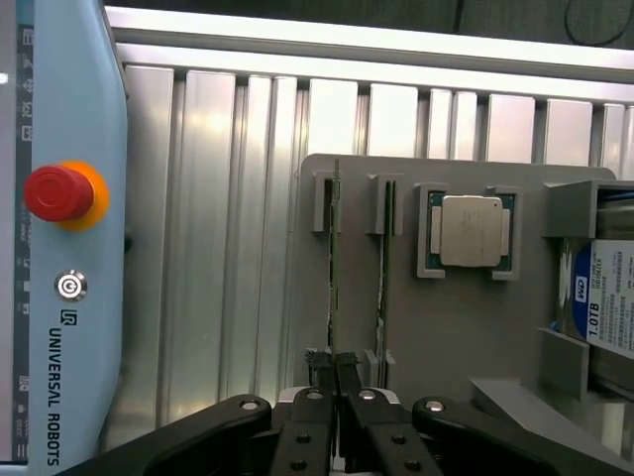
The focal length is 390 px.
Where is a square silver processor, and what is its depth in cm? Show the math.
Pixel: (472, 220)
Endpoints: (470, 267), (472, 196)
Size in pixels = √((472 - 470)² + (267 - 196)²) = 71 px
Physical size ≈ 4.3 cm
Depth = focal length × physical size / size in pixels = 390 × 4.3 / 71 = 23.6 cm
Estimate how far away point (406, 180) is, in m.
0.249
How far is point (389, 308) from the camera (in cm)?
25.0
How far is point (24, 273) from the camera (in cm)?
21.7
